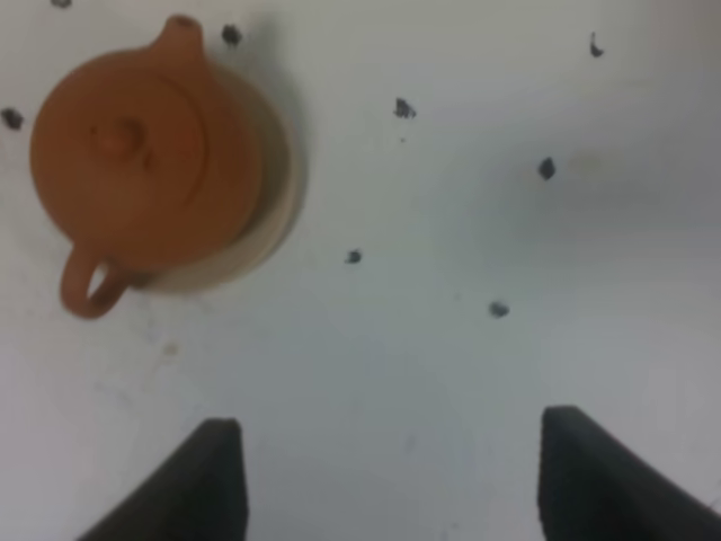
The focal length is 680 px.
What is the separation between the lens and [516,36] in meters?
0.314

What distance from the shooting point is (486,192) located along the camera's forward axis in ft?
1.020

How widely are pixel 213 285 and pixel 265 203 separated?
0.146 ft

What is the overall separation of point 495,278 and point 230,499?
0.220m

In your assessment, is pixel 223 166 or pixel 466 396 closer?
pixel 223 166

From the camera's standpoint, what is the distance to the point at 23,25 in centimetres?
32.0

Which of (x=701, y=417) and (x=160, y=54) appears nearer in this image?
(x=160, y=54)

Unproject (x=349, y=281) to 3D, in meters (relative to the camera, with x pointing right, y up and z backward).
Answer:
(-0.004, -0.003, -0.310)

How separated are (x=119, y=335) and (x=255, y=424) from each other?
2.92 inches

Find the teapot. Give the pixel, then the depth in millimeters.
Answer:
(141, 158), 243 millimeters

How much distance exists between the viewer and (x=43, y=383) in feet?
1.024

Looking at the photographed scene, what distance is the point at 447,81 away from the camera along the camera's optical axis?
1.030 feet

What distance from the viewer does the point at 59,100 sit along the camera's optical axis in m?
0.251

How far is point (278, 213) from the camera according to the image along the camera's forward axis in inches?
12.13

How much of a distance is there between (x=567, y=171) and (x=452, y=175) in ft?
0.170

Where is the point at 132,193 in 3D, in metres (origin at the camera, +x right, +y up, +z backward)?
(-0.081, 0.029, -0.246)

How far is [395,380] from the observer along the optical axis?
1.010 feet

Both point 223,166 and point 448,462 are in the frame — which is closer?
point 223,166
